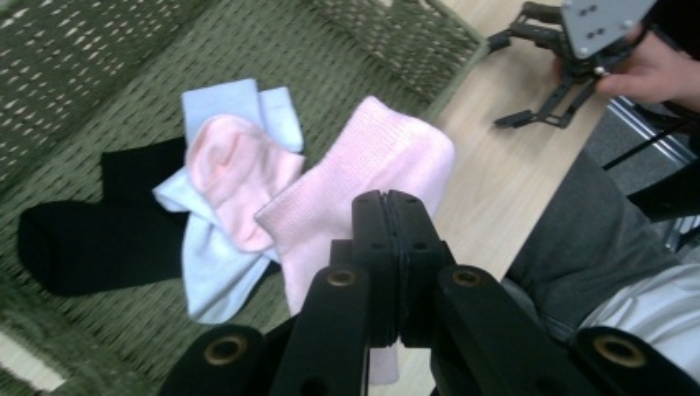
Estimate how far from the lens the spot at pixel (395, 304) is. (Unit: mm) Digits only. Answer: 84
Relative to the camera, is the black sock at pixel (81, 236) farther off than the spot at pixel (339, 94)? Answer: nope
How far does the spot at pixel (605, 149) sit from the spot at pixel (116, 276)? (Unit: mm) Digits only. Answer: 1441
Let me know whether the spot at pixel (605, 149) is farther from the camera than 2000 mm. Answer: nope
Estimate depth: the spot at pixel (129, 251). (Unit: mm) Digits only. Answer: 301
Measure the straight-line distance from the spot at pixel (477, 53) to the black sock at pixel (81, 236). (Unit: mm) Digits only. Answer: 355
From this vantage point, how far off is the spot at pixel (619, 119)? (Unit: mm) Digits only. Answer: 1254
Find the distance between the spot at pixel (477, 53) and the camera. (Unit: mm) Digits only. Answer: 282
